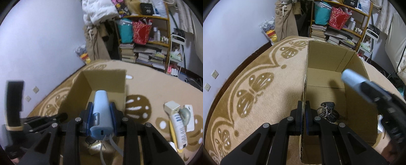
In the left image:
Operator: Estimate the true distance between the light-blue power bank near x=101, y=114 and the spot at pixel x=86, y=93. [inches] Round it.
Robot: About 8in
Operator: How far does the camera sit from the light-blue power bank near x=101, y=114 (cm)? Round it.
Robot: About 9cm
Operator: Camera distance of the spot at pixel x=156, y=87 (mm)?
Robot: About 258mm
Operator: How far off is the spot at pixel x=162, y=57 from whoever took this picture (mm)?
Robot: About 691mm
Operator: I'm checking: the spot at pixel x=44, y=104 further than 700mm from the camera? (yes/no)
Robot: No
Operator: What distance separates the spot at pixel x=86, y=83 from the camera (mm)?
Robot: About 272mm
